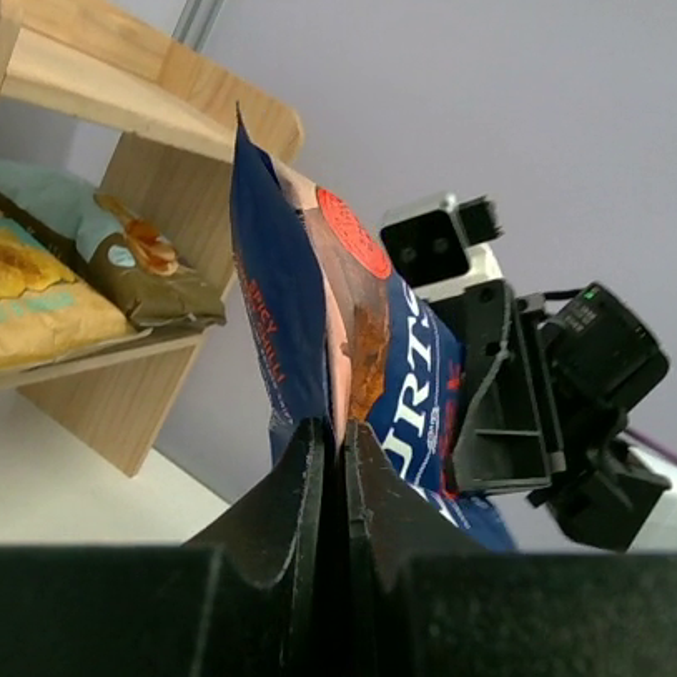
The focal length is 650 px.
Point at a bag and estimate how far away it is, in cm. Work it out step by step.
Location: (88, 228)
Edges: (11, 161), (203, 326)
Size in pixels = sqrt((203 - 11)^2 + (326 - 161)^2) = 253 px
True size: about 24.7 cm
Depth = focal length * true size / size in pixels = 650 * 24.7 / 253 = 63.5 cm
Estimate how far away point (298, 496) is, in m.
0.099
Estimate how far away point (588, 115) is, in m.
0.740
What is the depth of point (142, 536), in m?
0.726
